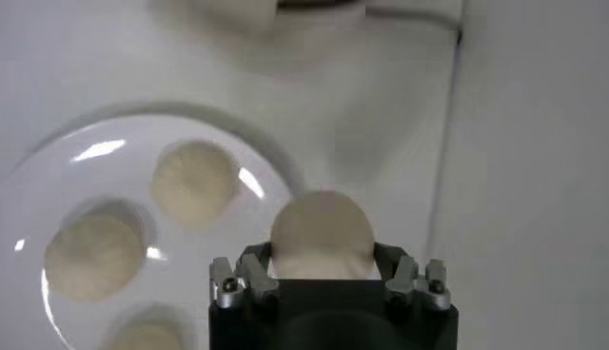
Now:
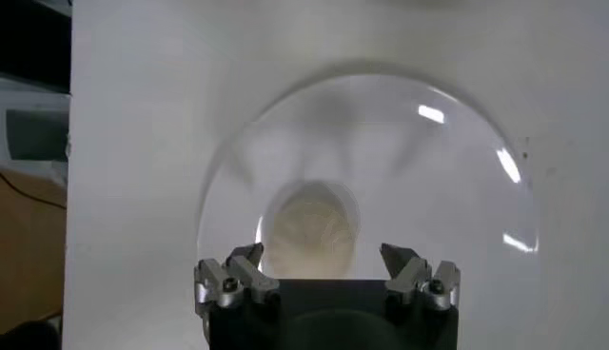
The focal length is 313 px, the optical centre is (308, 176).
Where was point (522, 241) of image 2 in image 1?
hidden
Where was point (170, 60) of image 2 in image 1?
[18, 70]
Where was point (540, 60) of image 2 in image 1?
[322, 166]
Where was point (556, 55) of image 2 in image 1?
[335, 167]
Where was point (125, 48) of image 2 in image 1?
out of view
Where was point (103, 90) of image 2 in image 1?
out of view
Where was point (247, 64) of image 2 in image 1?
[89, 97]
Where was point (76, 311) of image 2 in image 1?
out of view
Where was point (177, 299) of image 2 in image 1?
out of view
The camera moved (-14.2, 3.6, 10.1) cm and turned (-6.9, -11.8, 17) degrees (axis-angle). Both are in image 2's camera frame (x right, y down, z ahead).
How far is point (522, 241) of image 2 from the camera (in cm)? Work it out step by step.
Same point in image 1: hidden, so can't triangulate
Depth by eye ≈ 30.8 cm
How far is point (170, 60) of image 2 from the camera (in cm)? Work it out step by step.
Same point in image 1: (18, 70)
Lens distortion: small
Without the rotation = (18, 70) rotated by (6.9, 11.8, -17) degrees = (93, 118)
Shift in x = 93 - 170 = -77 px
Pixels from centre = 93 - 308 = -215 px
Depth = (focal length * move right - pixels from centre * move ahead) / shift = (313 * (-14.2) - (-215) * 10.1) / (-77) = (-4444.6 - (-2171.5)) / (-77) = -2273.1 / (-77) = 29.5 cm
